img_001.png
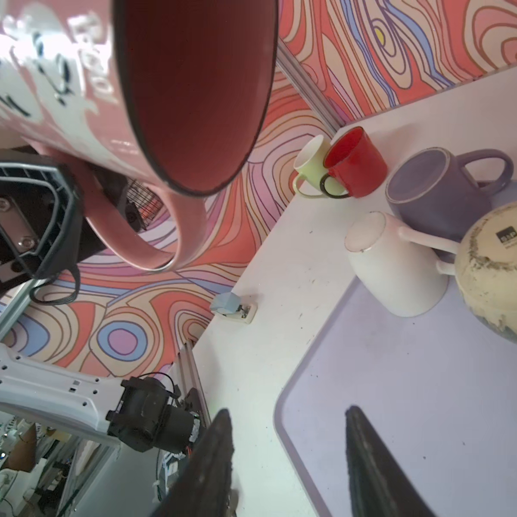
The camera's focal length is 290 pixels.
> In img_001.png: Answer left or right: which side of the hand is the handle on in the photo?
Right
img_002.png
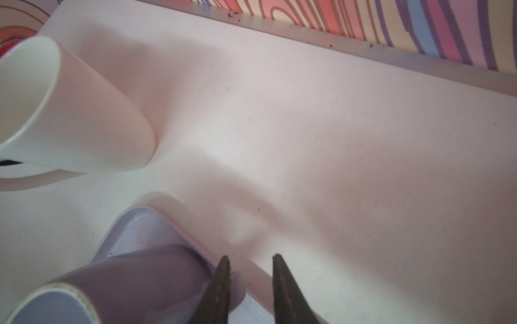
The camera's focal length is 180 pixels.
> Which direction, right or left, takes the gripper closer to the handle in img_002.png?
Left
